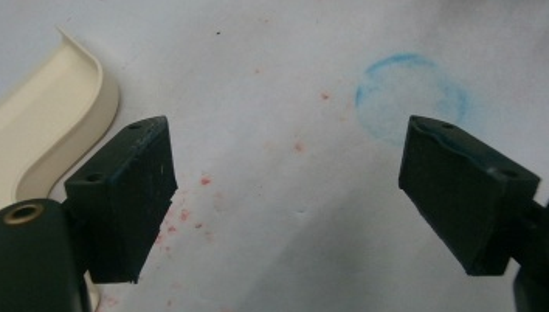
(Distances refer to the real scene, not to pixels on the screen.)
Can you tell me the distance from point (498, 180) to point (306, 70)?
0.385 feet

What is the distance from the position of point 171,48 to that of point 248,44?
5.2cm

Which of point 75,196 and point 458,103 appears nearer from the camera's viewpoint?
point 75,196

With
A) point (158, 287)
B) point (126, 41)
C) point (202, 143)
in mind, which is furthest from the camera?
point (126, 41)

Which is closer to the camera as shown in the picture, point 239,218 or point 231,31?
point 239,218

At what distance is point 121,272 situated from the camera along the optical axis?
0.078 meters

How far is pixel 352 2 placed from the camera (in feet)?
0.611

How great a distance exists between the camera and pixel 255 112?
0.168 meters

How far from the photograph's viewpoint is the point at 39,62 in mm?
240

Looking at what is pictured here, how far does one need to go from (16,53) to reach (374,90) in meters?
0.267

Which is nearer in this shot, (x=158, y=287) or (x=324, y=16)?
(x=158, y=287)

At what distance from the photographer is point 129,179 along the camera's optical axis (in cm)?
8.0

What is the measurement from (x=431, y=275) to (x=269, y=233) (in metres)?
0.062

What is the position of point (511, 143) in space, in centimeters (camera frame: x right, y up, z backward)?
(9.1, 0.5, -13.0)

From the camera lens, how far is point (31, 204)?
0.074 m

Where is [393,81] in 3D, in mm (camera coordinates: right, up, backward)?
(55, 34, -156)

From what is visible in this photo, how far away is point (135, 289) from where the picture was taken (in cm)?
14.1

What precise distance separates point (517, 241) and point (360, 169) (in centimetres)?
7.1

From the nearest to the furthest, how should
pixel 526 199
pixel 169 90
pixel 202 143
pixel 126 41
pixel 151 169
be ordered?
pixel 526 199 < pixel 151 169 < pixel 202 143 < pixel 169 90 < pixel 126 41

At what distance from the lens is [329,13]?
187 mm

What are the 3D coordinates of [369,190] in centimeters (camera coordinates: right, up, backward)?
(3.8, -1.4, -13.6)

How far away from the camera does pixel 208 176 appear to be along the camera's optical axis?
0.519 ft

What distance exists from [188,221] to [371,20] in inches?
5.36
